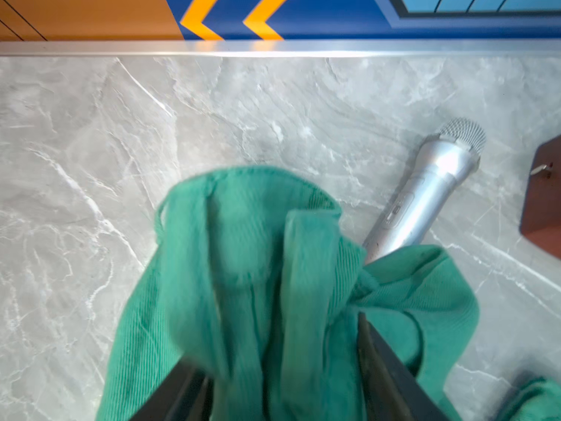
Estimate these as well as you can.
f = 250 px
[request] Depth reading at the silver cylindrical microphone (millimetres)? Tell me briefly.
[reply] Roughly 215mm.
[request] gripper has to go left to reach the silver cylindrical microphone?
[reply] no
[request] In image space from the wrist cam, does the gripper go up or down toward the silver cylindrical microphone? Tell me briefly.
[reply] Up, as the camera sees it.
